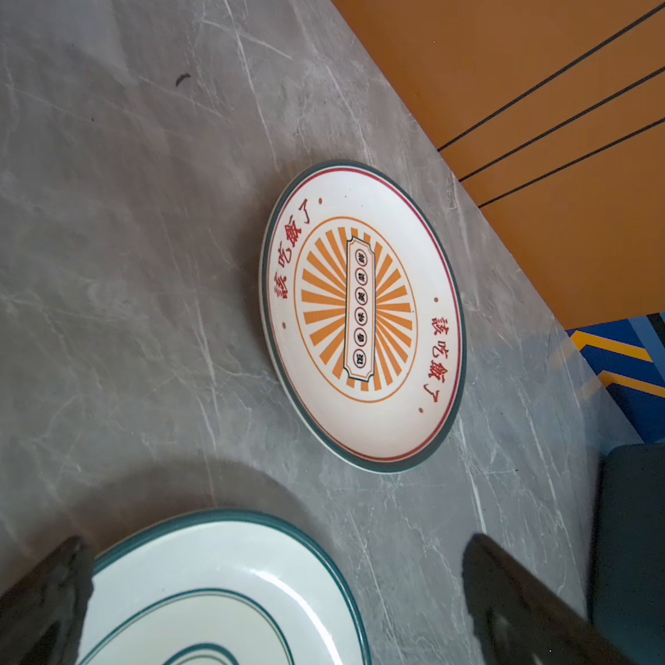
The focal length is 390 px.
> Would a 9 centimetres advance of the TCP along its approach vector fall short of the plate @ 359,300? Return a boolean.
true
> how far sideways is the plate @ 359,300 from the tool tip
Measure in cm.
right 5.5 centimetres
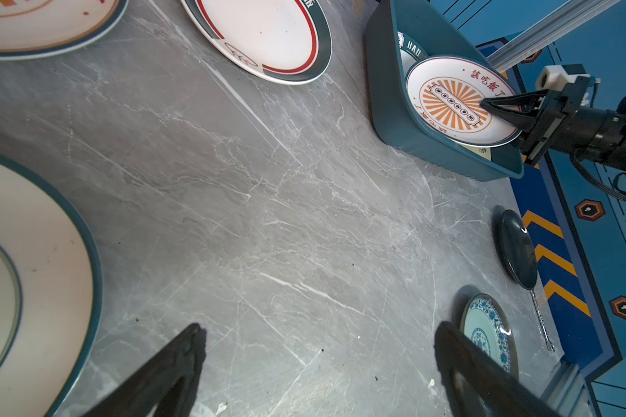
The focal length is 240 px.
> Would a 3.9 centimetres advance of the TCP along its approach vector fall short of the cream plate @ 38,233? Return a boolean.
true
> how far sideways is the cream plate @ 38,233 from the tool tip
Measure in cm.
left 16.1 centimetres
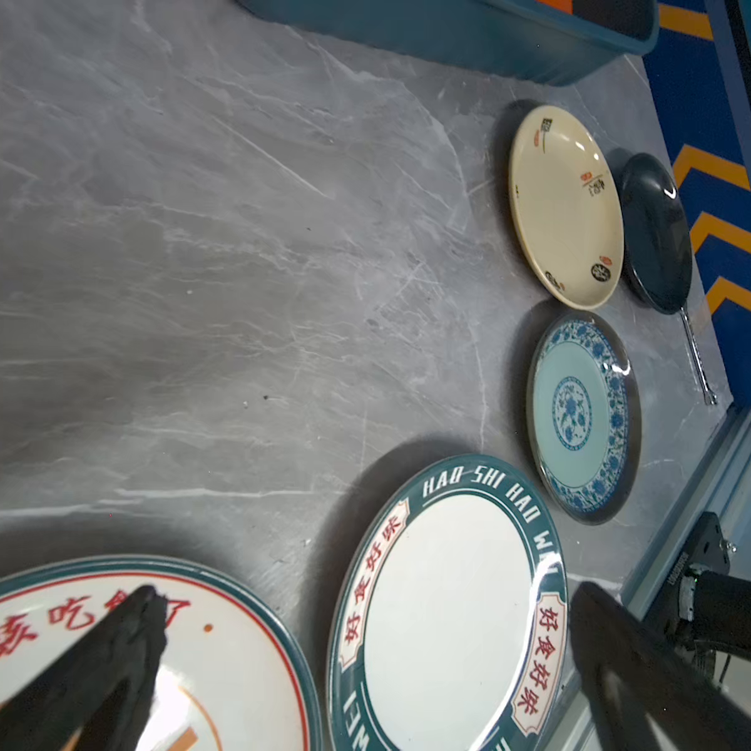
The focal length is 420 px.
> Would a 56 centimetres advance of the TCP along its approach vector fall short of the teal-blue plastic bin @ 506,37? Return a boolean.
false
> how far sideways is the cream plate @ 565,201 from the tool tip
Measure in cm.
right 17.6 centimetres
